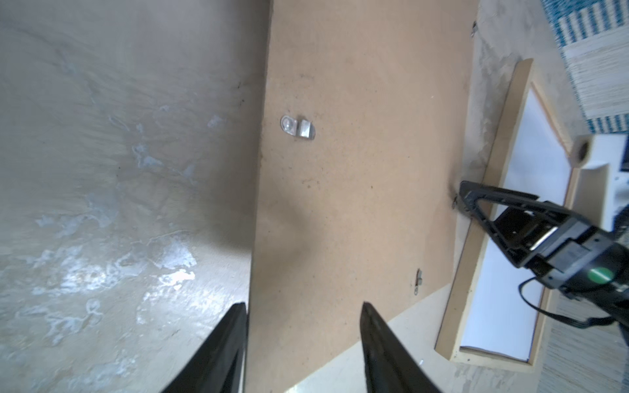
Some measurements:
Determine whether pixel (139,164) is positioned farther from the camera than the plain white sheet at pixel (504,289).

no

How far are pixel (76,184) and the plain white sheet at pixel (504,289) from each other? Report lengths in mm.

574 millimeters

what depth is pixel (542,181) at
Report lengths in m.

0.440 meters

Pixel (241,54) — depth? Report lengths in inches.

6.3 inches

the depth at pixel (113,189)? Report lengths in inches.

5.2 inches

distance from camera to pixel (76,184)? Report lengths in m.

0.124 meters

